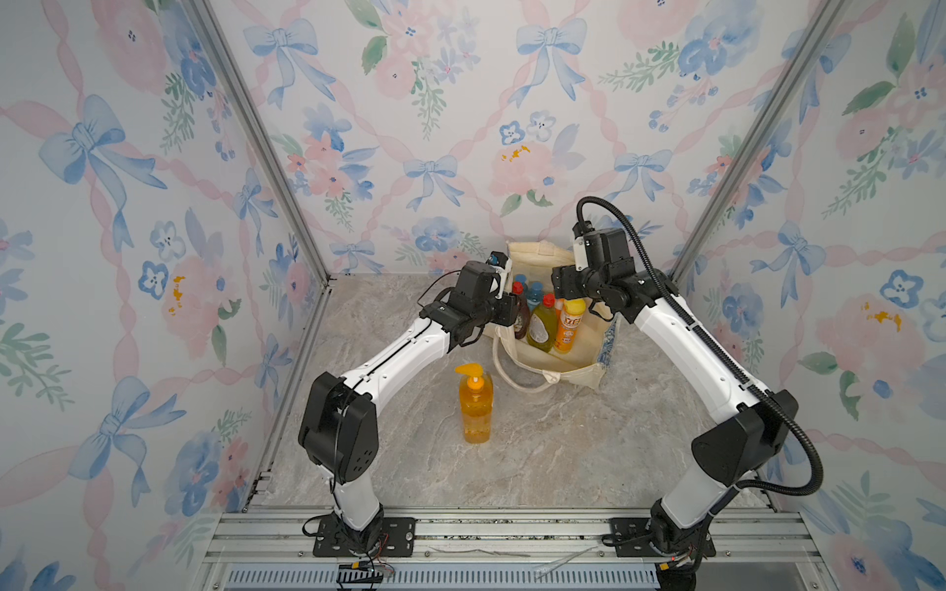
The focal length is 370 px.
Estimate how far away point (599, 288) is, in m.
0.626
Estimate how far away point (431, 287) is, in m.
0.728
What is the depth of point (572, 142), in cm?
93.5
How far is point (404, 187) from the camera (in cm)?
102.5
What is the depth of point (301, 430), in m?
0.496
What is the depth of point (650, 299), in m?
0.540
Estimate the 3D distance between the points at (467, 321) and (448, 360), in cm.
42.8
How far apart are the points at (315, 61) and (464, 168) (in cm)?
39.8
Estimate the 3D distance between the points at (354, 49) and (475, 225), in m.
0.517
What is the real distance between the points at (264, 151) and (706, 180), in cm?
115.4
